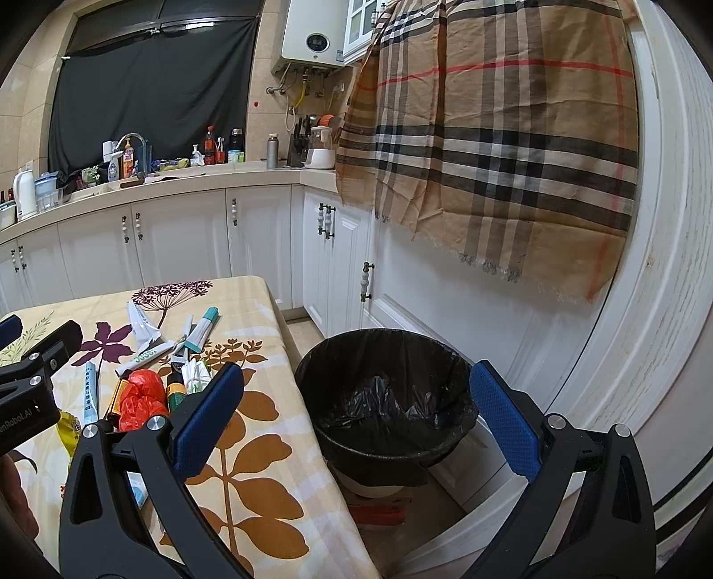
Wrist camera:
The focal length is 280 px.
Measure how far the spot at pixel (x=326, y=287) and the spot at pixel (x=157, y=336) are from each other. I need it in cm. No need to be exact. Close to 82cm.
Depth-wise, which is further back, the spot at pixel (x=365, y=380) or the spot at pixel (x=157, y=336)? The spot at pixel (x=365, y=380) is further away.
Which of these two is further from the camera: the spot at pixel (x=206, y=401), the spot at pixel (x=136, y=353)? The farther one is the spot at pixel (x=136, y=353).
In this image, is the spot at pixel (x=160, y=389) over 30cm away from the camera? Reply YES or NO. NO.
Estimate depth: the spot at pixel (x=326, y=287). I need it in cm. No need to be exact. Estimated at 109cm.
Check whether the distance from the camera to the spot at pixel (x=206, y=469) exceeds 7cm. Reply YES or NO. YES.
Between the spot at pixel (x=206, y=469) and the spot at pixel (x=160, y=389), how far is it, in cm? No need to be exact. Close to 9cm.
